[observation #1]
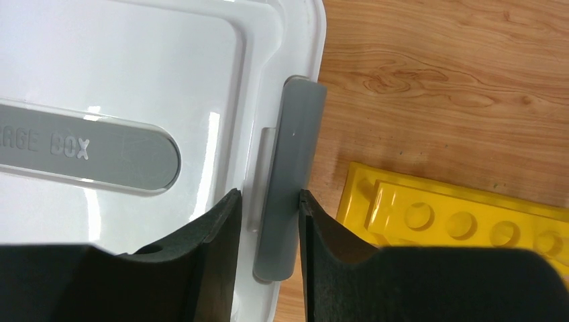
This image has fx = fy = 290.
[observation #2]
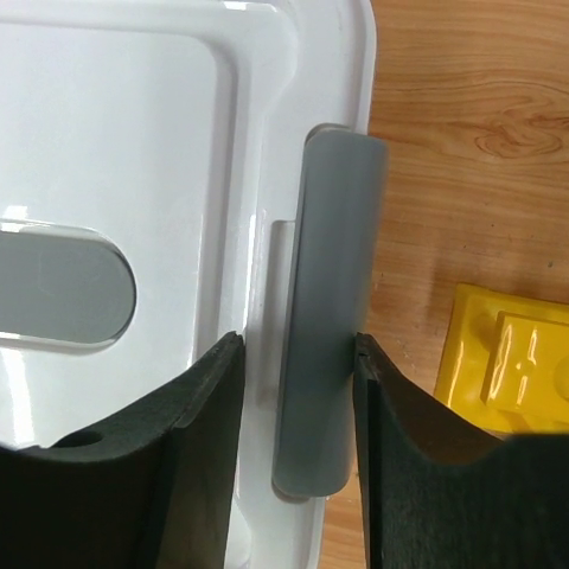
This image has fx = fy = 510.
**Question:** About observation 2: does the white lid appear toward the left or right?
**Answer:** left

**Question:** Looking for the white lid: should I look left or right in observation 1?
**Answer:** left

